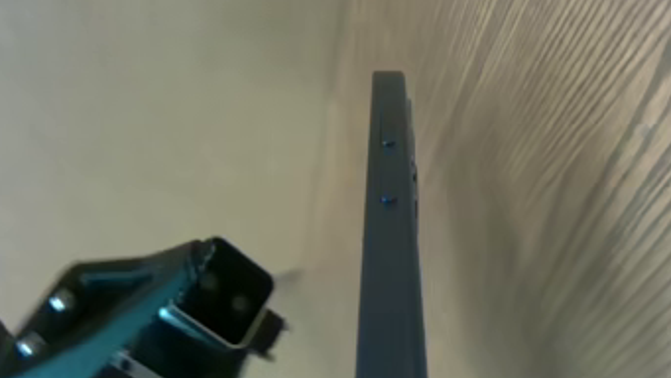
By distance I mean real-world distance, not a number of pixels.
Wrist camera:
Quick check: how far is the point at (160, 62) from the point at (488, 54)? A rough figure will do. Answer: around 279 millimetres
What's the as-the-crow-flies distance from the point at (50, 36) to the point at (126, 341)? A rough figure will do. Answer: around 335 millimetres
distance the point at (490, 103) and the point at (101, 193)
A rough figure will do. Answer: around 414 millimetres
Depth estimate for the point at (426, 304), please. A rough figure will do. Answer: around 548 millimetres
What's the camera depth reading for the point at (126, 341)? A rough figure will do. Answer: around 198 millimetres
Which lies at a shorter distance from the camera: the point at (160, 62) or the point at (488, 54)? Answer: the point at (488, 54)
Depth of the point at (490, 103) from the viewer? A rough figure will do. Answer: around 368 millimetres
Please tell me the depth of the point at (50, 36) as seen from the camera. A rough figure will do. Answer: around 467 millimetres
